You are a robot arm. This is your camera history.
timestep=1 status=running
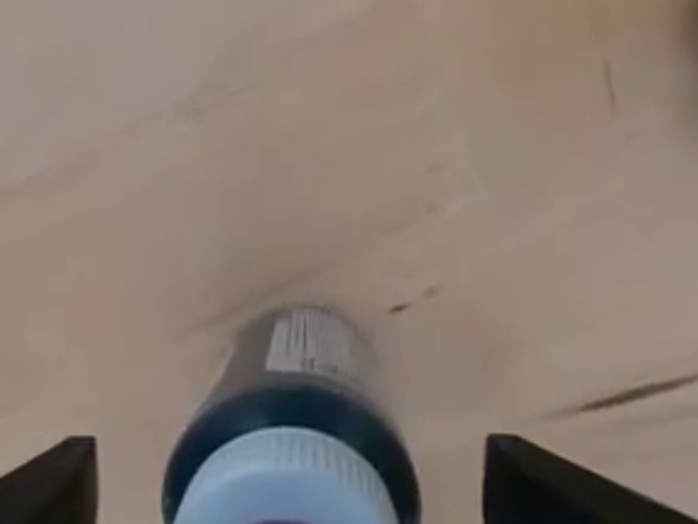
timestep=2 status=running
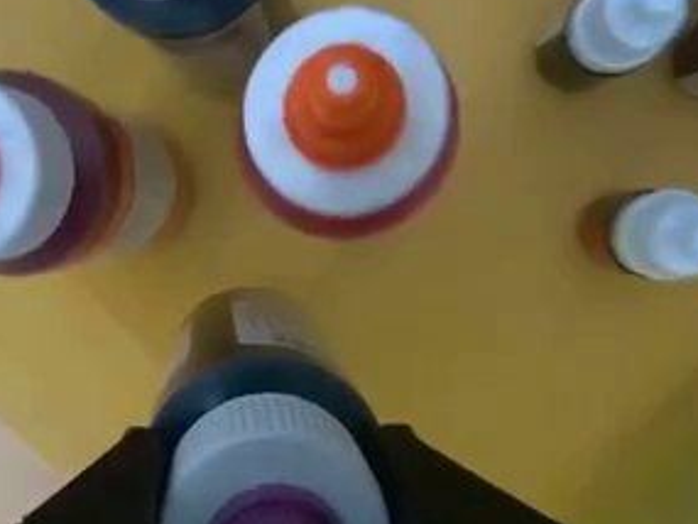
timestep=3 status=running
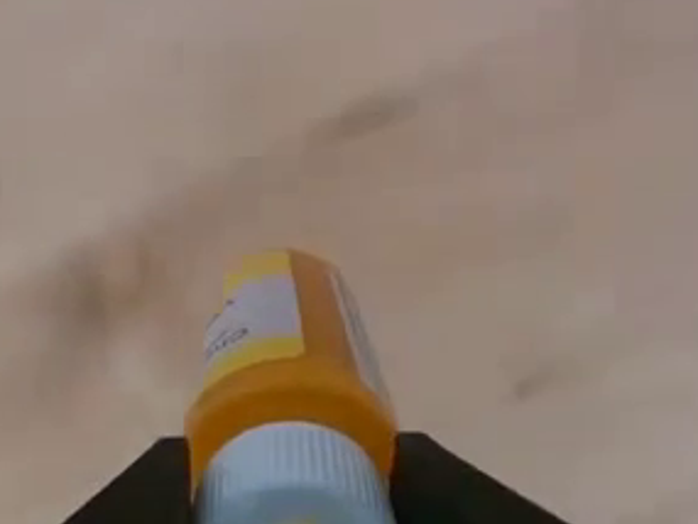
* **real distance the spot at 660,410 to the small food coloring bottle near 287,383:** 179 millimetres.
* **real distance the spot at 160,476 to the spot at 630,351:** 183 millimetres.
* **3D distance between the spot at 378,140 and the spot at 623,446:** 115 millimetres.
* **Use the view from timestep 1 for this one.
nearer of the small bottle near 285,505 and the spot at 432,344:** The small bottle near 285,505.
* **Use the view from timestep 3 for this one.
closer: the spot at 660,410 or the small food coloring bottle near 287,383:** The small food coloring bottle near 287,383.
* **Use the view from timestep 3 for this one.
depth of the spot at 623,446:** 246 millimetres.
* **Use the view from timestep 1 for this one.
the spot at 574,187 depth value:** 181 millimetres.
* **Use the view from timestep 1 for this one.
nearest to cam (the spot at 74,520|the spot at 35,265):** The spot at 74,520.
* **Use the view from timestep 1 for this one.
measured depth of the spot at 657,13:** 179 millimetres.
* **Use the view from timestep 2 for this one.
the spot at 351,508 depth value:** 87 millimetres.
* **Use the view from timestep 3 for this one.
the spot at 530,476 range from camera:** 245 millimetres.
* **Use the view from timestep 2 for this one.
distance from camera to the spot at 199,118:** 207 millimetres.
